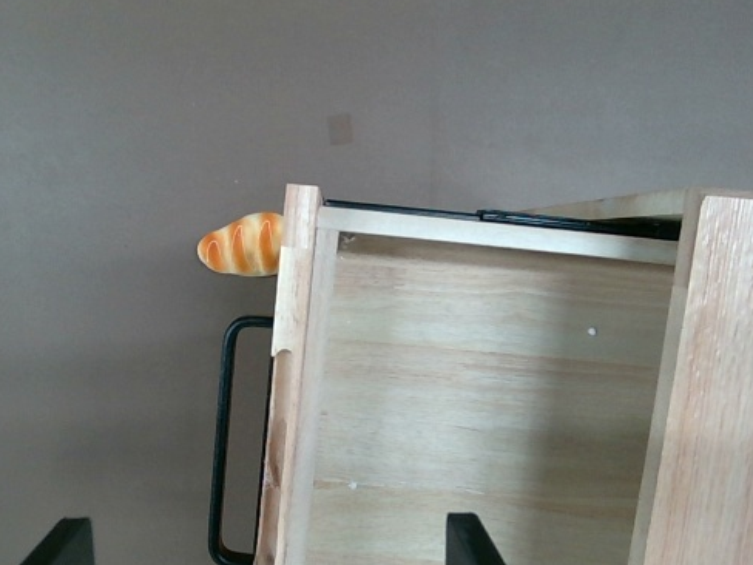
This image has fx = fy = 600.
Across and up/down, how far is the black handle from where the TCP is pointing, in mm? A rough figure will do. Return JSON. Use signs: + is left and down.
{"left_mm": 37, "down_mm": 148}

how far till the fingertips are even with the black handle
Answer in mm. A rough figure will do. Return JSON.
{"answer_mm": 203}

